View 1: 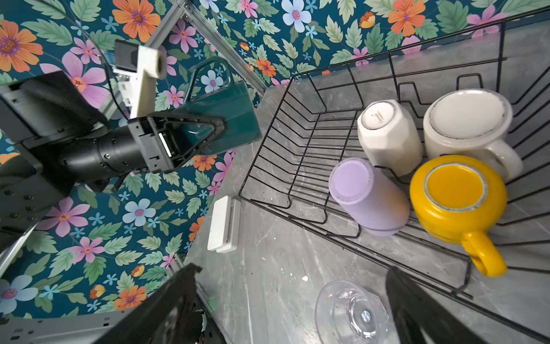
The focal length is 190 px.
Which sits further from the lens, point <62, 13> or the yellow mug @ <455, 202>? point <62, 13>
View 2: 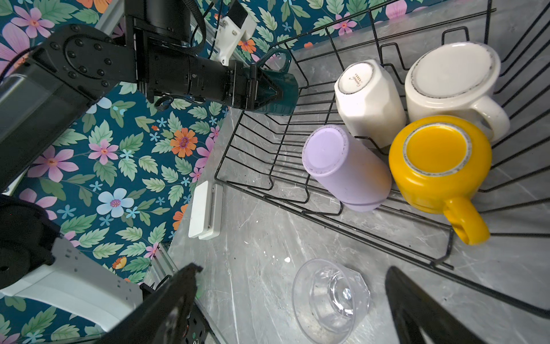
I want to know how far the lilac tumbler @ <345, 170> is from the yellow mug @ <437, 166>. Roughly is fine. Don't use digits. eight centimetres
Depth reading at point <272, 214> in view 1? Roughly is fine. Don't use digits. fifty-one centimetres
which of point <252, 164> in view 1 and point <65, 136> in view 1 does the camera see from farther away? point <252, 164> in view 1
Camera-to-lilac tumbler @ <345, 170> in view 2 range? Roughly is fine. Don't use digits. twenty-one centimetres
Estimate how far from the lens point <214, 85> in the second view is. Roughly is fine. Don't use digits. twenty-nine centimetres
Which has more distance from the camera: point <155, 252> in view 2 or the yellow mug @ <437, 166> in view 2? point <155, 252> in view 2
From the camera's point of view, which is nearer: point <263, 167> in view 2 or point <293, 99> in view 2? point <293, 99> in view 2
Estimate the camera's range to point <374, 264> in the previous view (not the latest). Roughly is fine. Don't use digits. thirty-three centimetres
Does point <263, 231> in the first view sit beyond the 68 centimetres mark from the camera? no
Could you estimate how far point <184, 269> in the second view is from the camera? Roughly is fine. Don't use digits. nine centimetres
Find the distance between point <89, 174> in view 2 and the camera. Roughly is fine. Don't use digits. fifty-six centimetres
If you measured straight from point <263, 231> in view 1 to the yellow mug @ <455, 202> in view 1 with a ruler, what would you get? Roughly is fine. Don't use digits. forty-one centimetres
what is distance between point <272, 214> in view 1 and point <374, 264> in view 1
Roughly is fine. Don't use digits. twenty-seven centimetres
